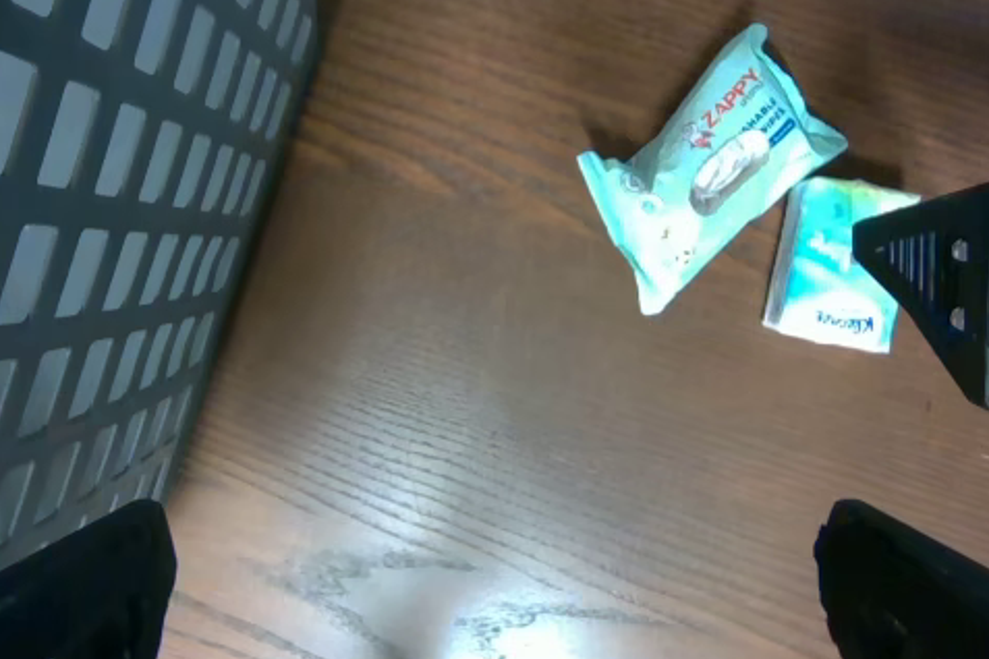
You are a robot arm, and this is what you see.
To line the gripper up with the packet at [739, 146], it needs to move 11.1 centimetres right.
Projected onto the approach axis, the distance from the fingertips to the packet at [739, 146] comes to 22.7 centimetres.
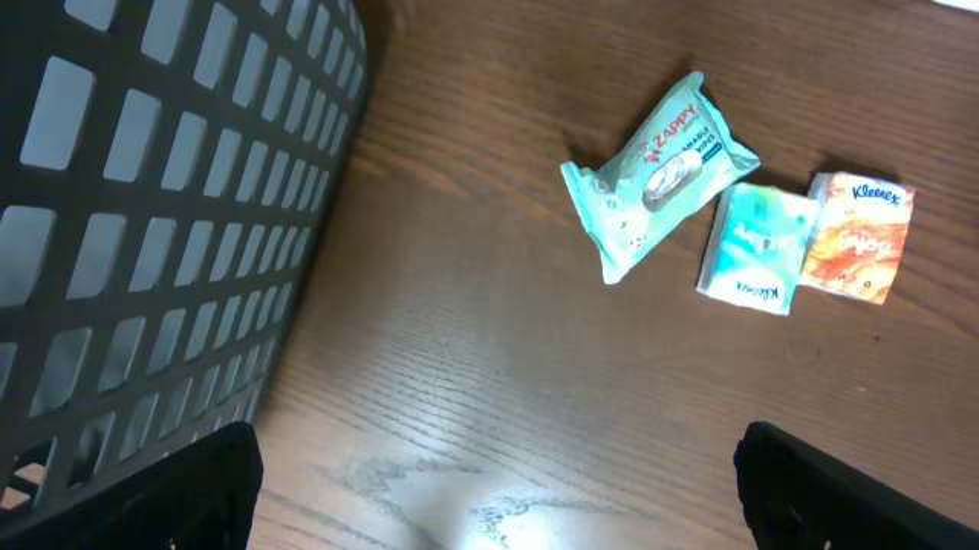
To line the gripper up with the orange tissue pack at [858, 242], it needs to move 22.1 centimetres right.
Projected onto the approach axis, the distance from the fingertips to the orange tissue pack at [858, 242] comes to 20.6 centimetres.
